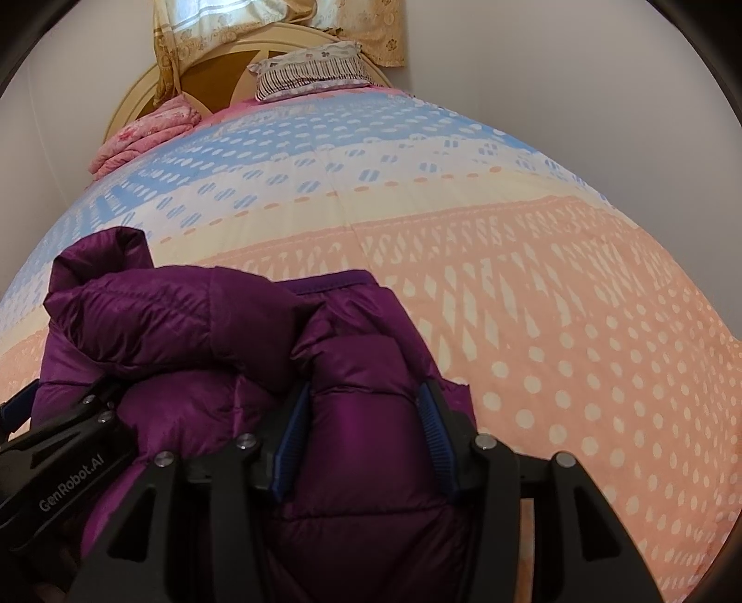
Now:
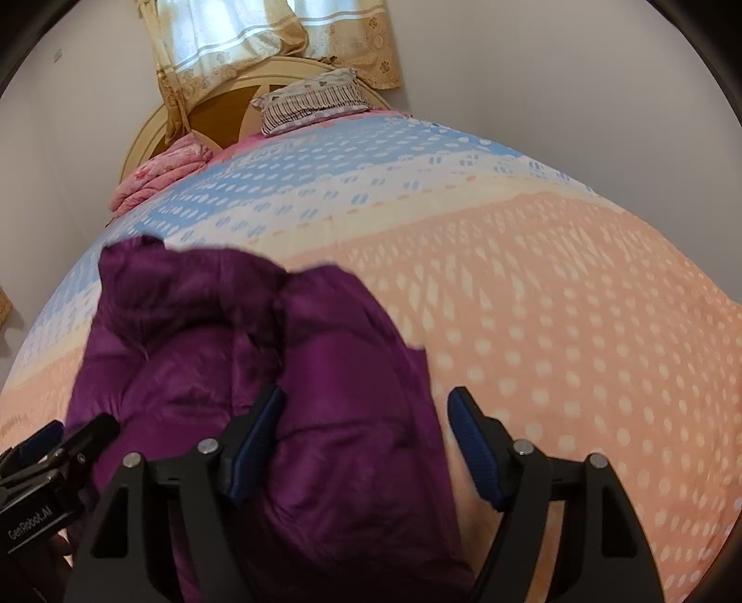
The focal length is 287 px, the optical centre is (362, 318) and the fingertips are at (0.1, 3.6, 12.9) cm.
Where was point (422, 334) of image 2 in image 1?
[463, 362]
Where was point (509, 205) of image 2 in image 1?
[540, 206]
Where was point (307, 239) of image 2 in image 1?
[308, 216]
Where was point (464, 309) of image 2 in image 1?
[509, 332]
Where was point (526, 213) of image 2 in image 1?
[558, 219]
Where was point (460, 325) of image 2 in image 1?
[507, 354]
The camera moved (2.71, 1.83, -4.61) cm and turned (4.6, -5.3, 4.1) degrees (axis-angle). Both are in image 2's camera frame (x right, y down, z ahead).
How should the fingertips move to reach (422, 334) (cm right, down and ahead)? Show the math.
In image 1: (463, 362)
Lens distortion: small
With the camera's turn undone = (463, 362) rotated by (-4.6, 5.3, -4.1) degrees = (500, 379)
Shift in x = 500 - 422 = 78 px
Pixels from centre = 500 - 362 = 138 px
Depth = (focal length × move right - pixels from centre × move ahead) / shift = (287 × 2.71 - 138 × (-4.61)) / 78 = (777.77 - (-636.18)) / 78 = 1413.95 / 78 = 18.1 cm
Right of the camera = (x - centre x) × depth / focal length = (422 - 362) × 18.1 / 287 = 3.8 cm
Down from the camera = (y - centre y) × depth / focal length = (334 - 318) × 18.1 / 287 = 1.0 cm
From the fingertips = (right, down, depth) - fingertips = (3.8, 1.0, 18.1) - (0.1, 3.6, 12.9) = (3.7, -2.6, 5.2) cm
Between the fingers? no
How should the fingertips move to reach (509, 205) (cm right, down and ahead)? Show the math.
In image 1: (540, 206)
Lens distortion: too large to triangulate
Estimated depth ≈ 26.6 cm
Right of the camera ≈ 16.2 cm
Down from the camera ≈ -12.4 cm
From the fingertips = (right, down, depth) - fingertips = (16.2, -12.4, 26.6) - (0.1, 3.6, 12.9) = (16.1, -16.0, 13.7) cm
Between the fingers? no
